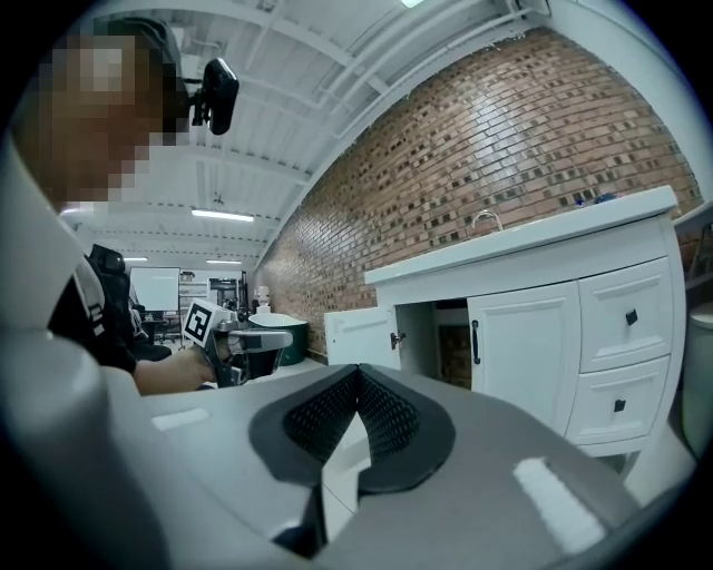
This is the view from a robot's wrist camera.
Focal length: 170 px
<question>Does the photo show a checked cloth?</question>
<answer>no</answer>
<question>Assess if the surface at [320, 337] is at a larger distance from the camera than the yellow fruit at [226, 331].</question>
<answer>I'd need a view that shows the yellow fruit, and this one doesn't.</answer>
